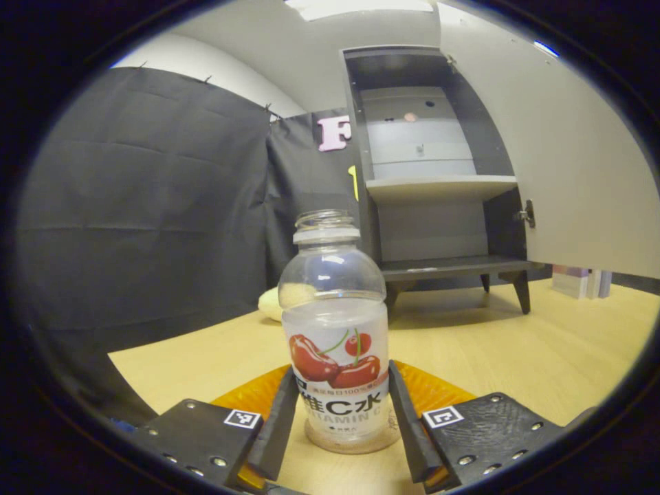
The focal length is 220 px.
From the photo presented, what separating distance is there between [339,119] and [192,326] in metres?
1.635

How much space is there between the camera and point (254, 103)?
49.58 inches

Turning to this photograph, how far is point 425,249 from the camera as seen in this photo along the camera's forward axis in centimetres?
67.7

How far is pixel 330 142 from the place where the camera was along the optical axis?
126.5 centimetres

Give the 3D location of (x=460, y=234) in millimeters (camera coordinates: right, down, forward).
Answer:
(433, -50, 635)

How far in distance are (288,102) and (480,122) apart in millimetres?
2771

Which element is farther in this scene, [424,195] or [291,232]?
[291,232]

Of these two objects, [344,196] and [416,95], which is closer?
[416,95]

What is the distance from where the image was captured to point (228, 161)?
1040 millimetres

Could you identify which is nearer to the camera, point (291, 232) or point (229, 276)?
point (229, 276)

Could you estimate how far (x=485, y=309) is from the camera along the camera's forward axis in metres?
0.459

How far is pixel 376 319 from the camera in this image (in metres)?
0.109

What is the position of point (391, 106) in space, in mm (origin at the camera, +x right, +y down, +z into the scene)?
(252, -674, 716)

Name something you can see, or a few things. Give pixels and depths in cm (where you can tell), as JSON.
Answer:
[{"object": "round coaster", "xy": [355, 445]}, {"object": "clear bottle", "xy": [336, 330]}, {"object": "dark cabinet", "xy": [432, 185], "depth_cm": 42.9}]

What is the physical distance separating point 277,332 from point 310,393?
39.5 centimetres

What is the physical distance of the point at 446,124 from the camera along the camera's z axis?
0.648 metres

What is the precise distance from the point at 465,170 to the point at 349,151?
2.528 feet

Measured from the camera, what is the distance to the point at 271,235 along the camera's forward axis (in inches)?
46.20
